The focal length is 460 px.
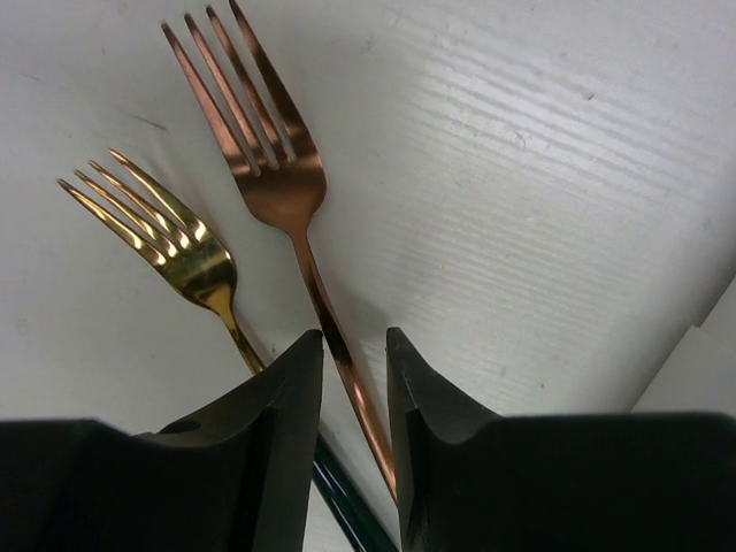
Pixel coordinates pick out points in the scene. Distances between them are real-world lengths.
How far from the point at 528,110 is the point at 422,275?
0.192 ft

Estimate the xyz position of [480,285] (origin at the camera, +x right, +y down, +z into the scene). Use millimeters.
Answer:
(36, 2, 151)

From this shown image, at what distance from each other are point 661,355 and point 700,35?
0.101 metres

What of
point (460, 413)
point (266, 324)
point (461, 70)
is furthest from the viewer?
point (266, 324)

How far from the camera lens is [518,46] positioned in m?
0.125

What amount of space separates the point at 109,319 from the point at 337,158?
97mm

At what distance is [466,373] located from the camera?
16.3 centimetres

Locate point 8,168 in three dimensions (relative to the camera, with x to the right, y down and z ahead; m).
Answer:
(-0.111, -0.034, 0.138)

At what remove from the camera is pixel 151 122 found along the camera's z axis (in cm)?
13.3

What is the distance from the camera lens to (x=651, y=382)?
163mm

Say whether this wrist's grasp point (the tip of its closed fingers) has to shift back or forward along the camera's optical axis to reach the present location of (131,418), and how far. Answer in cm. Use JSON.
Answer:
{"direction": "forward", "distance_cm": 2.2}

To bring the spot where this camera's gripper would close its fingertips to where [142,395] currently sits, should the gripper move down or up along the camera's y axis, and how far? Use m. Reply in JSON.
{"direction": "down", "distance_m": 0.024}

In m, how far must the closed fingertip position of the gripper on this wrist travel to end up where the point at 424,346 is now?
0.027

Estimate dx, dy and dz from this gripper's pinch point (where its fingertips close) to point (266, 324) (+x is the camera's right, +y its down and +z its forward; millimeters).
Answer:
(-31, -4, 7)

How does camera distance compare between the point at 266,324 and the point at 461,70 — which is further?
the point at 266,324

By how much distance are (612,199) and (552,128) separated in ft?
0.098

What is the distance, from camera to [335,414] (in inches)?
6.68

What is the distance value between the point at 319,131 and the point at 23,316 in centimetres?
12.2

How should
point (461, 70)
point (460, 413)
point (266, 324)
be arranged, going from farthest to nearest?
point (266, 324) > point (461, 70) > point (460, 413)

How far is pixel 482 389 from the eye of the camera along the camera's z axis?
0.165 metres

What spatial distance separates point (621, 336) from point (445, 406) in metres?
0.104

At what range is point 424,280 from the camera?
15.0cm

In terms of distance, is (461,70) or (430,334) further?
(430,334)

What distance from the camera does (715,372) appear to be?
0.450 ft

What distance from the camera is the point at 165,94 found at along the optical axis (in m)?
0.131

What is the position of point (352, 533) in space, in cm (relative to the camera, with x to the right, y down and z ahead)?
(-0.7, 10.0, 17.9)

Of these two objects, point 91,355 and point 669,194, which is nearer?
point 669,194
